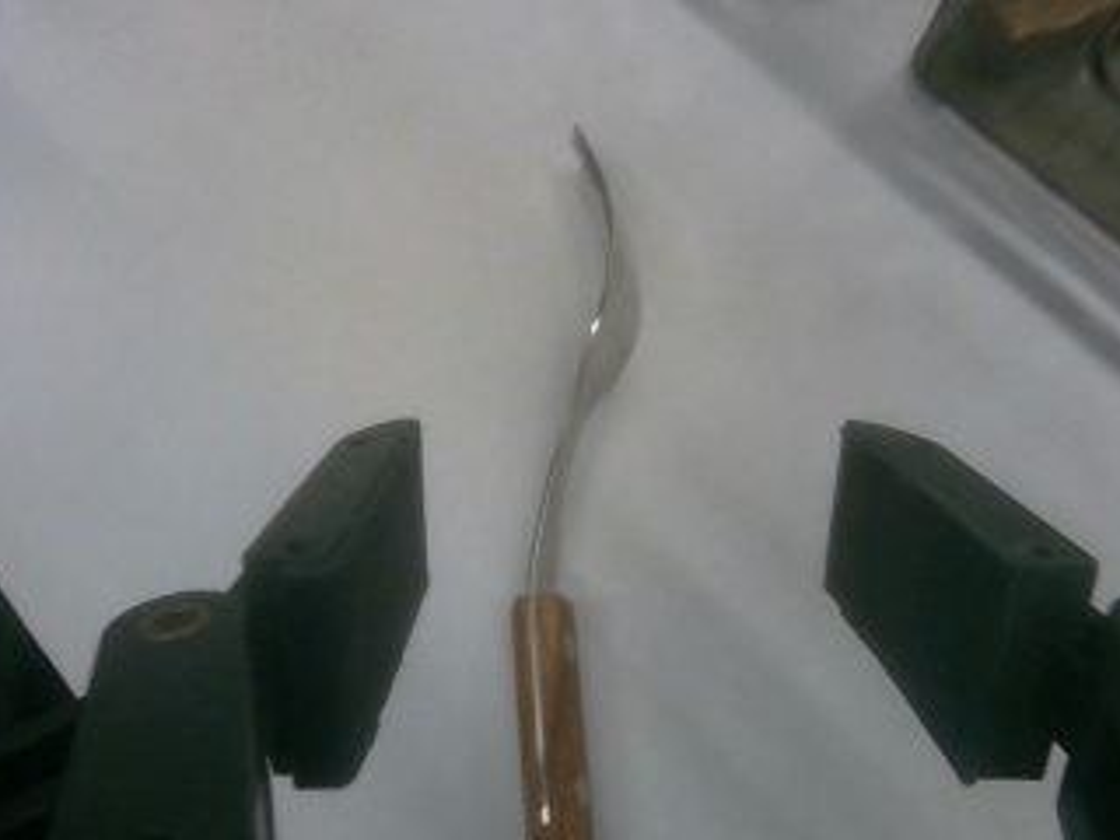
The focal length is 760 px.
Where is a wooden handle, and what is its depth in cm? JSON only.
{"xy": [561, 726], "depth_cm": 14.8}
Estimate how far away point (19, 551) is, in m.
0.172
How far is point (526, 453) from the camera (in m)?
0.172
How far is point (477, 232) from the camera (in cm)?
18.7
